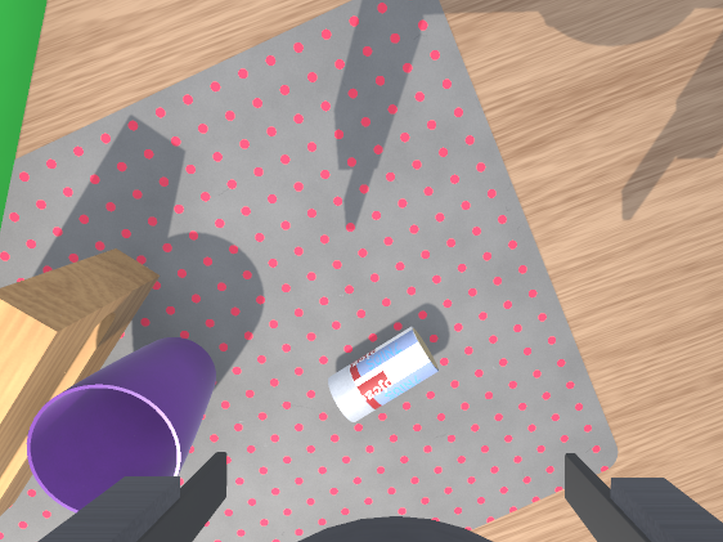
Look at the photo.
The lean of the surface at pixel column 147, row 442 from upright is 6°.
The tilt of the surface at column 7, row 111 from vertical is 0°.
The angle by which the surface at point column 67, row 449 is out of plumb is 5°.
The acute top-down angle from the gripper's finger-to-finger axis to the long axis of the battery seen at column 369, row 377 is 32°.
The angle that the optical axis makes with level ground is 78°.
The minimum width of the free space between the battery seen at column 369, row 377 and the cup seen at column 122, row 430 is 0.056 meters.
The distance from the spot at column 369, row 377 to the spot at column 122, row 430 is 0.118 meters.
